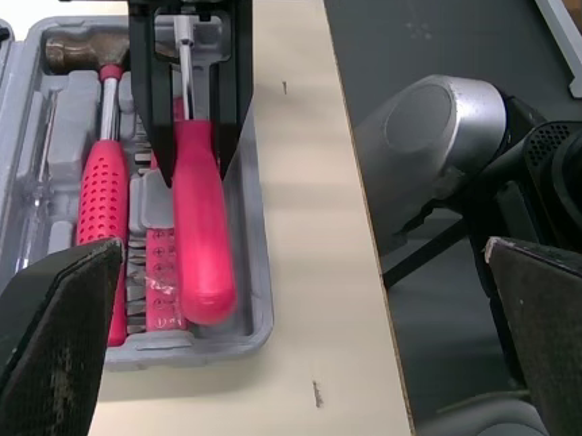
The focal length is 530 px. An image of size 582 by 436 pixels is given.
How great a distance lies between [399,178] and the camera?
0.41 meters

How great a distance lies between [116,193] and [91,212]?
1.4cm

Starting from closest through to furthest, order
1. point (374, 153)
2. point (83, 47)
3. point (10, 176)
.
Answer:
point (10, 176) < point (83, 47) < point (374, 153)

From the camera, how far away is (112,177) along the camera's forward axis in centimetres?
23.4

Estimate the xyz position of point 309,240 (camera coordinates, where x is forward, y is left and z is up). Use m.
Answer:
(0.255, -0.009, -0.011)

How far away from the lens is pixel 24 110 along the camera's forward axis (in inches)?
9.75

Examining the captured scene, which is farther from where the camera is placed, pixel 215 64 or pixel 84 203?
pixel 84 203

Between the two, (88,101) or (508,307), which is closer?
(508,307)

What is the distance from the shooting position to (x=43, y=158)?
0.798ft

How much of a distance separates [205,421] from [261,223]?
83mm

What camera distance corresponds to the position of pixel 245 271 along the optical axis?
231 mm

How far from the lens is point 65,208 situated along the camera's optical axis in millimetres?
239

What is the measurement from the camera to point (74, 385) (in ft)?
0.24

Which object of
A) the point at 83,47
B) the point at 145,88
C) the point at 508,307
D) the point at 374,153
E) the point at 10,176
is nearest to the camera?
the point at 508,307

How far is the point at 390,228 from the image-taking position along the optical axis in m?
0.46

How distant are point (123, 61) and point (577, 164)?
0.27 meters

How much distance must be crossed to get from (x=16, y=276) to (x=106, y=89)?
0.693 feet

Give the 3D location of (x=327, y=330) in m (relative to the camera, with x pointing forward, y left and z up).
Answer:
(0.232, -0.016, -0.049)

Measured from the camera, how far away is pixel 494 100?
386mm

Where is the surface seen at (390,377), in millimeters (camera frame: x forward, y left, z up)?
(226, -42, -67)

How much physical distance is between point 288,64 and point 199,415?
0.673 feet

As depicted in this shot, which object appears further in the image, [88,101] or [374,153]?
[374,153]

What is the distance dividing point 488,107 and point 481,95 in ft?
0.04
